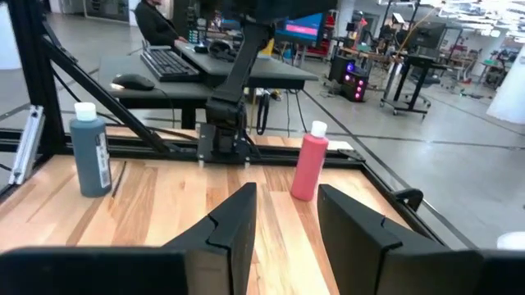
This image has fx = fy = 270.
<question>What's the approach distance from the fingertips to the blue squeeze bottle @ (90, 152) in mm?</question>
<answer>approximately 306 millimetres</answer>
<question>Give me the side offset to the blue squeeze bottle @ (90, 152), measured from the fingertips. Use mm.</question>
<answer>293 millimetres left</answer>
